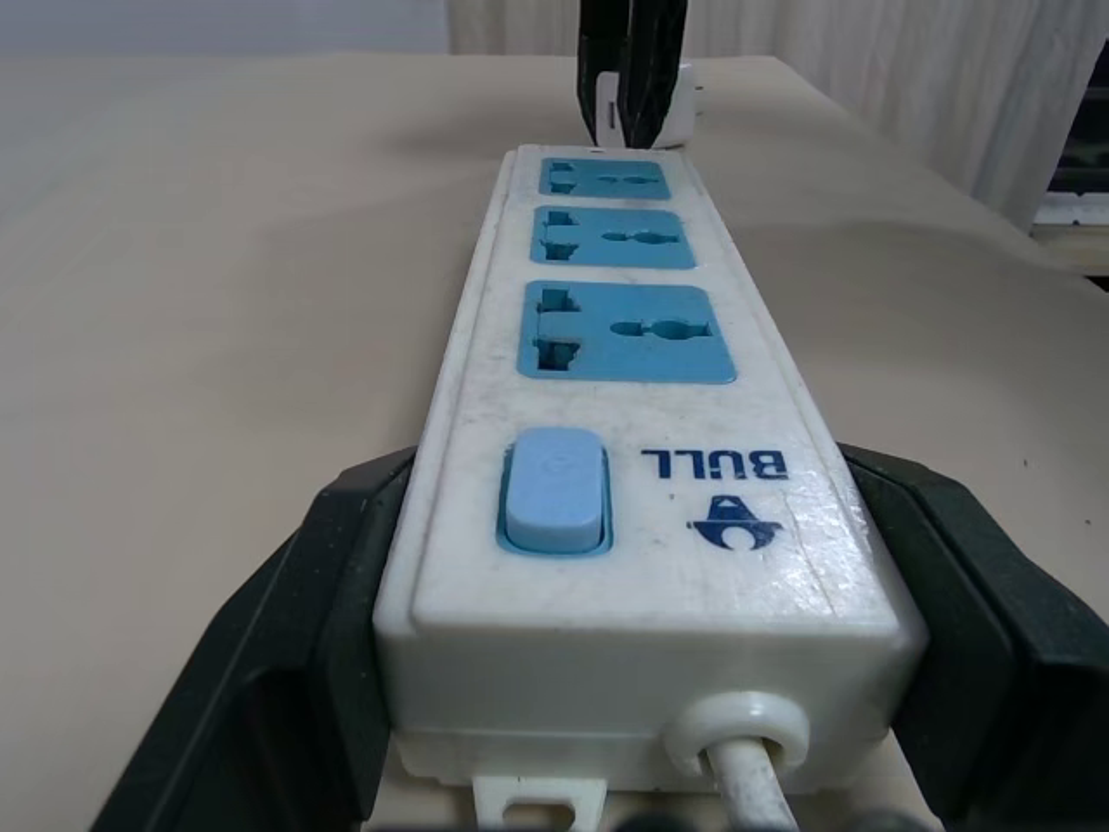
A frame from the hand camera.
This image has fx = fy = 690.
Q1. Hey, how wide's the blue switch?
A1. 1 cm

